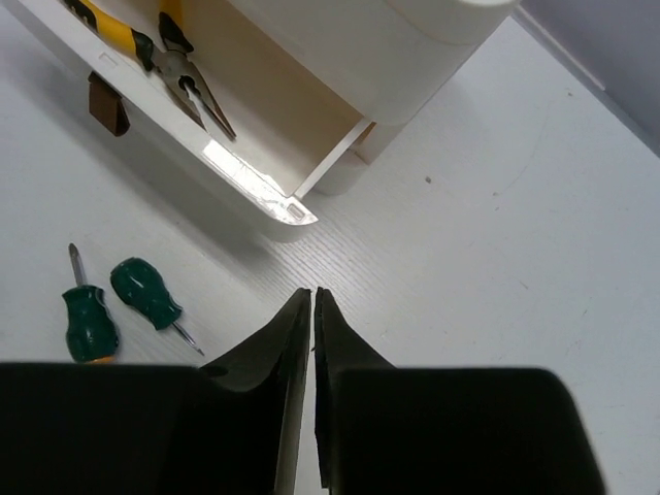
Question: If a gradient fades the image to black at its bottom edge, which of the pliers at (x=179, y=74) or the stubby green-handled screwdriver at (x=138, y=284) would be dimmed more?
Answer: The stubby green-handled screwdriver.

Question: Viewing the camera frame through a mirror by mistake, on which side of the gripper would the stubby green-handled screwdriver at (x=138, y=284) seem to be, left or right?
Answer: Right.

